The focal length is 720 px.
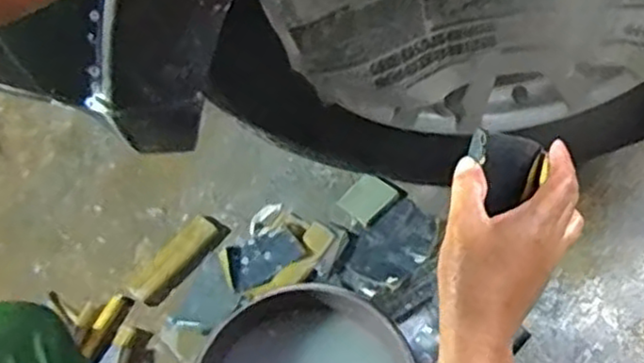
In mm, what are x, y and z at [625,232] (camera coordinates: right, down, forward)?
(452, 76, 1040)

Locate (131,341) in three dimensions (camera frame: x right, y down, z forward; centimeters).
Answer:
(-25.5, 21.5, 97.6)

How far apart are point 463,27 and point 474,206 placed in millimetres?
359

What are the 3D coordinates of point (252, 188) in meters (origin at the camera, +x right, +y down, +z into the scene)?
(-0.103, 0.010, 1.088)

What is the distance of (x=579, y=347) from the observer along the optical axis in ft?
3.134

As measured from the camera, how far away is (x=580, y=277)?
1007mm

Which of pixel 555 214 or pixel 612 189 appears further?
pixel 612 189

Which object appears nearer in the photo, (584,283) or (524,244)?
(524,244)

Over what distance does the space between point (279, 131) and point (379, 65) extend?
18.0 centimetres

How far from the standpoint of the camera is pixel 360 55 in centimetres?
79.8

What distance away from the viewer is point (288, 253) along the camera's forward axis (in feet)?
3.352

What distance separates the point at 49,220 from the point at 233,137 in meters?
0.298

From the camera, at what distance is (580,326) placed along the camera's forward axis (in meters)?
0.971

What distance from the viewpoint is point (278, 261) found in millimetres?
1018

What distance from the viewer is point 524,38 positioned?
2.680 feet

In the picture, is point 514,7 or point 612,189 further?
point 612,189

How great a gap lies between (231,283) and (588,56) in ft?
1.822

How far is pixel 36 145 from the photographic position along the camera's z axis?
3.783ft

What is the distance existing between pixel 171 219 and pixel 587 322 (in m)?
0.614

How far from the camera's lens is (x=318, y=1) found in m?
0.728

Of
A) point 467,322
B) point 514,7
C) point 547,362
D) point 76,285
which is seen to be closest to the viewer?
point 467,322

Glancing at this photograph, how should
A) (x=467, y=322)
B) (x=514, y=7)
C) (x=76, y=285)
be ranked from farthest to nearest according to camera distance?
(x=76, y=285) > (x=514, y=7) > (x=467, y=322)

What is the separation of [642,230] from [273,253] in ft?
1.795
